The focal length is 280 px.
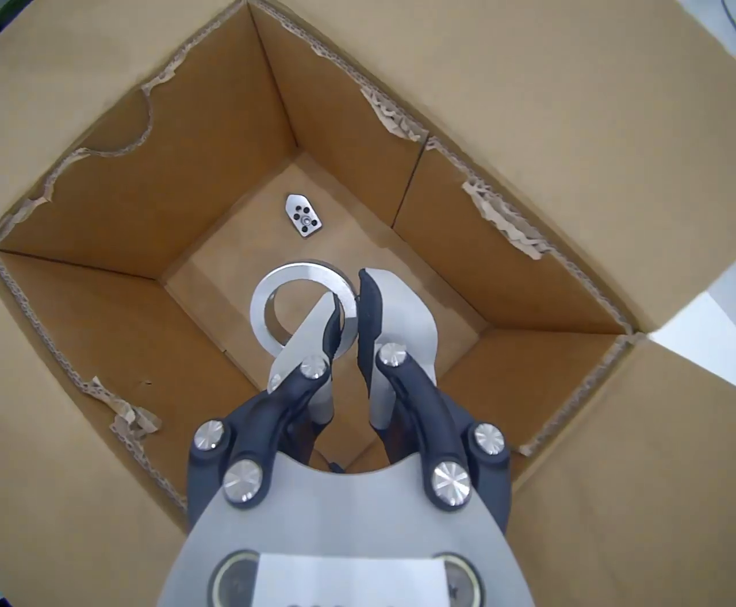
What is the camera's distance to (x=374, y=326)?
0.105 meters

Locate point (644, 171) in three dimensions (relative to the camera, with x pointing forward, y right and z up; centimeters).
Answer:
(11.3, 13.3, 5.6)

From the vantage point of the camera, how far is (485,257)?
0.191m

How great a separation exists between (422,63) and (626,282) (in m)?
0.149

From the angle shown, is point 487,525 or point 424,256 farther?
point 424,256

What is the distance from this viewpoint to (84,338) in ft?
0.527

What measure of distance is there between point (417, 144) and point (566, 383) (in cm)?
15.5

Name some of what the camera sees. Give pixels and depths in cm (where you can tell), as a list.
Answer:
- small metal bracket [303, 215]: 28.7 cm
- flat metal ring [270, 299]

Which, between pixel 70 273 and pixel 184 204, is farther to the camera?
pixel 184 204

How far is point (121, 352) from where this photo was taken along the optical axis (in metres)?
0.177

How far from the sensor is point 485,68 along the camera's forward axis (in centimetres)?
12.5

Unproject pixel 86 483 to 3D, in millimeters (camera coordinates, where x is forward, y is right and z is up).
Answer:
(127, -137, -97)

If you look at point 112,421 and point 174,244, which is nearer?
point 112,421

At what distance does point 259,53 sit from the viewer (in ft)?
0.621

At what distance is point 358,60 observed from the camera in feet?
0.467

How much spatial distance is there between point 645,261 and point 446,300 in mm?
175

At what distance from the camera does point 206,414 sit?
0.195 m
